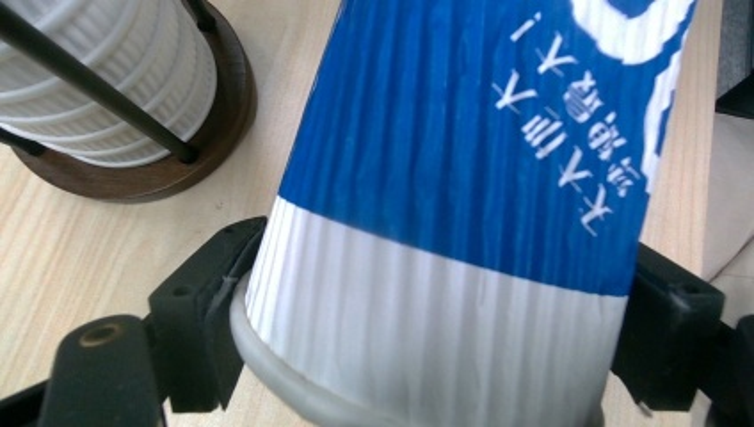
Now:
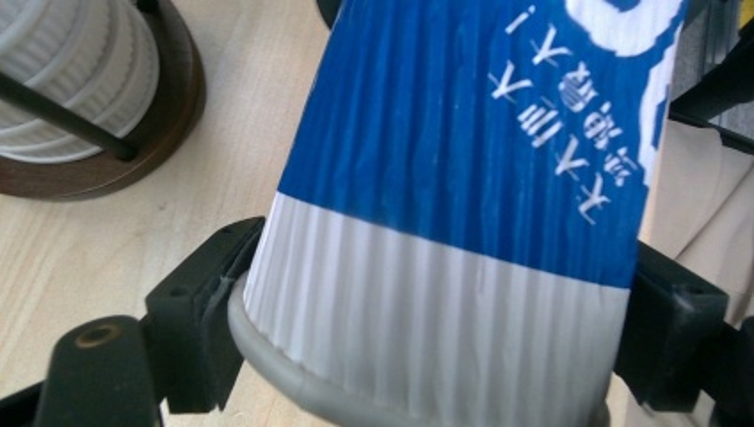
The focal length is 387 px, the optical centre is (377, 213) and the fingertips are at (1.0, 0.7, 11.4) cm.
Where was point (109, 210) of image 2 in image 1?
[173, 210]
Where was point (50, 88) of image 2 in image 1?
[132, 93]
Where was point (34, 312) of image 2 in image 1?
[109, 304]
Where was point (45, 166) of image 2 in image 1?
[120, 170]
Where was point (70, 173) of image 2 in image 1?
[141, 176]
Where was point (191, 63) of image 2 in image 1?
[244, 73]
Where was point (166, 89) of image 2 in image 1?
[222, 98]
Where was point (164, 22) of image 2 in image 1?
[220, 38]
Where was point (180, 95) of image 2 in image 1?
[235, 102]
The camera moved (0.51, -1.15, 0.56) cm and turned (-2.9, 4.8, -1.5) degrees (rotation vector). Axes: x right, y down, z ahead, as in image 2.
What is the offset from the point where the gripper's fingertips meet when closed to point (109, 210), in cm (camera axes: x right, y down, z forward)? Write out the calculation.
In image 1: (173, 210)
Lens distortion: small
With the camera's turn undone = (173, 210) rotated by (2.9, -4.8, 1.5) degrees = (129, 184)
Shift in y = 184 - 210 = -26 px
Pixels from centre = 184 - 213 = -29 px
Depth = (focal length * move down - pixels from centre * move ahead) / shift = (387 * (-1.15) - (-29) * 0.56) / (-26) = (-445.05 - (-16.24)) / (-26) = -428.81 / (-26) = 16.5 cm
Right of the camera ≈ -11.6 cm
Down from the camera ≈ -0.1 cm
From the fingertips = (right, down, depth) - fingertips = (-11.6, -0.1, 16.5) - (1.0, 0.7, 11.4) = (-12.6, -0.8, 5.1) cm
Is that point where the fingertips would close? no
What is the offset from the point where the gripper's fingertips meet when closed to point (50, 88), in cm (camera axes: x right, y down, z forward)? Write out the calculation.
In image 1: (132, 93)
Lens distortion: small
With the camera's turn undone = (132, 93) rotated by (2.9, -4.8, 1.5) degrees = (83, 56)
Shift in x = 83 - 50 = 33 px
Pixels from centre = 83 - 377 = -294 px
Depth = (focal length * move right - pixels from centre * move ahead) / shift = (387 * 0.51 - (-294) * 0.56) / 33 = (197.37 - (-164.64)) / 33 = 362.01 / 33 = 11.0 cm
Right of the camera = (x - centre x) * depth / focal length = (50 - 377) * 11.0 / 387 = -9.3 cm
Down from the camera = (y - centre y) * depth / focal length = (88 - 213) * 11.0 / 387 = -3.6 cm
From the fingertips = (right, down, depth) - fingertips = (-9.3, -3.6, 11.0) - (1.0, 0.7, 11.4) = (-10.3, -4.3, -0.4) cm
Is that point where the fingertips would close? no
